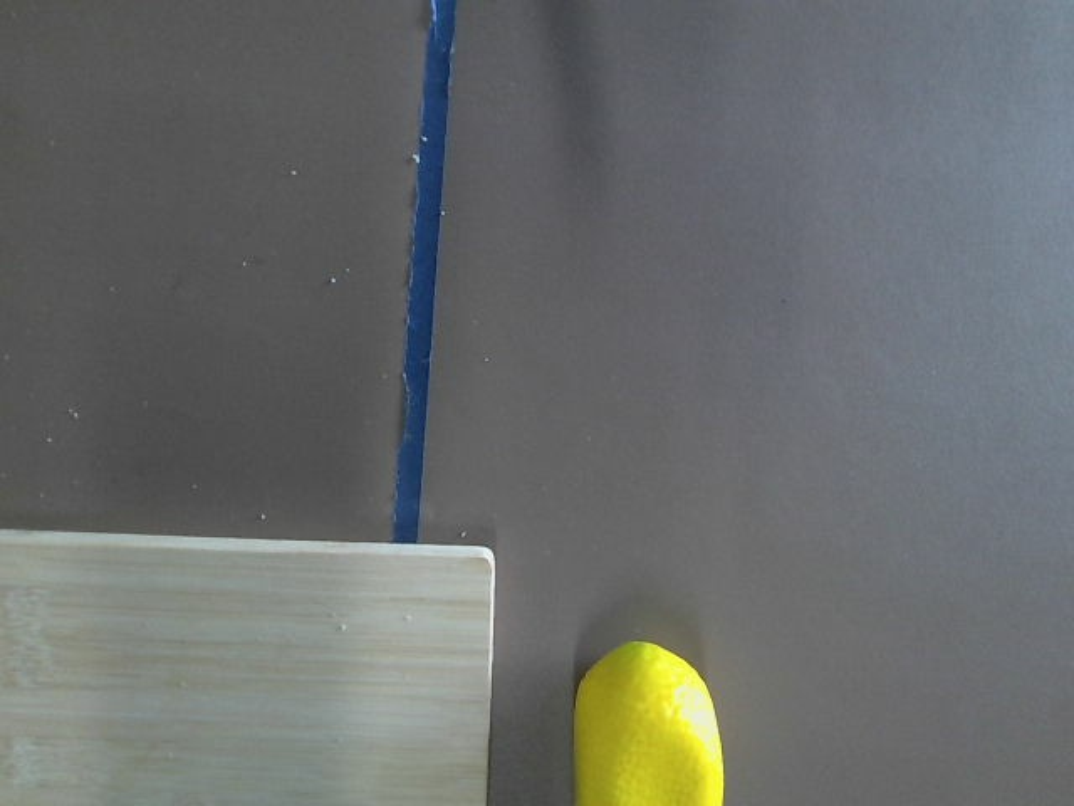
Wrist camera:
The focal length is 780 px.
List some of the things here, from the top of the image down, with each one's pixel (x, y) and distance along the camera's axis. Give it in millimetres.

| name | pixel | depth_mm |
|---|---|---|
| blue tape strip | [425, 235] | 301 |
| wooden cutting board | [136, 670] | 291 |
| yellow lemon | [646, 732] | 267 |

